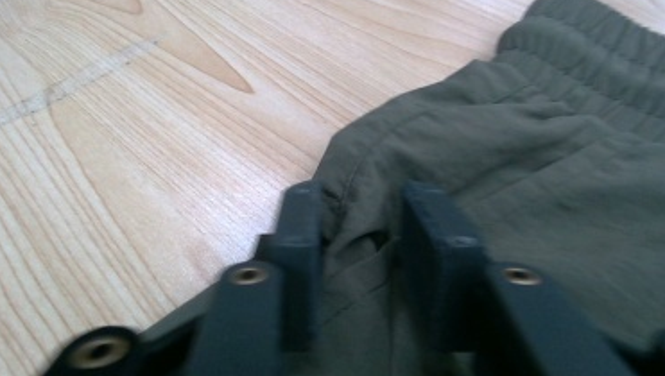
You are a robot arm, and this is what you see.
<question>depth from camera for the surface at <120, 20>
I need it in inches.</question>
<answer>6.6 in</answer>
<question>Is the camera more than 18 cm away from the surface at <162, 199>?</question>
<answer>No</answer>
